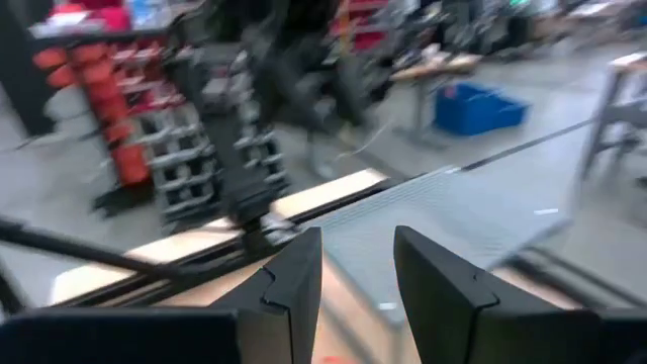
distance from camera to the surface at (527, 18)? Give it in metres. The depth of the surface at (527, 18) is 4.77m.
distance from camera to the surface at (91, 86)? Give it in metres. The depth of the surface at (91, 86) is 2.07m.
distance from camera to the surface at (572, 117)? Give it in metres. The depth of the surface at (572, 117) is 3.32m.
